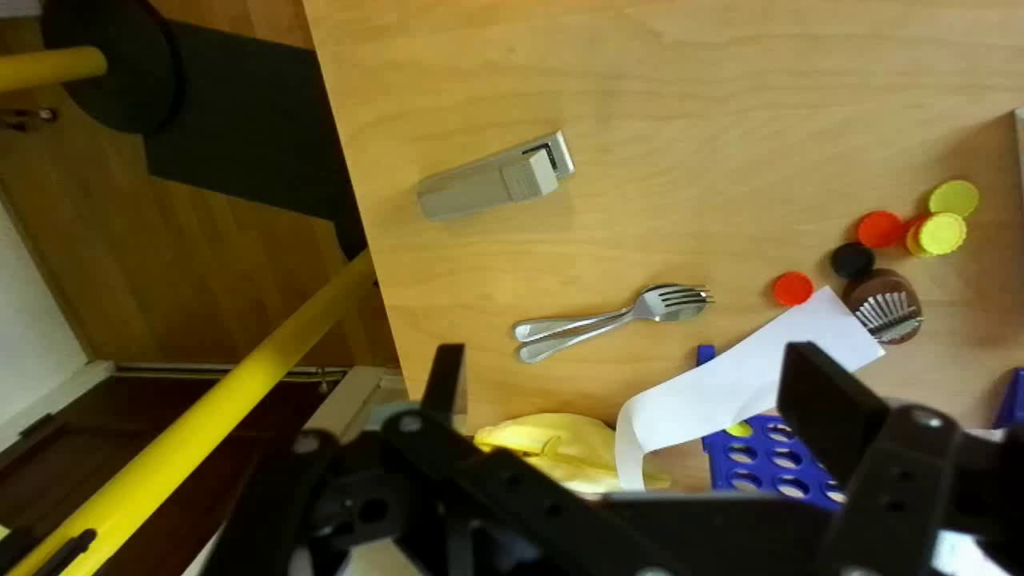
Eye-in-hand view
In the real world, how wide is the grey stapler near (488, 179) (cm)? Just about 4.6 centimetres.
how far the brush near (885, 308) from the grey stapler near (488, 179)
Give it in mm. Roughly 342 millimetres in a straight line.
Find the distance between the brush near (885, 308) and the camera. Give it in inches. Depth: 18.9 inches.
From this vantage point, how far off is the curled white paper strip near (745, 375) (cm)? 52.6 centimetres from the camera.
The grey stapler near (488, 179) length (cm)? I'd guess 13.9 centimetres.
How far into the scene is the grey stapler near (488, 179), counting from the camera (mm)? It's roughly 488 millimetres from the lens.
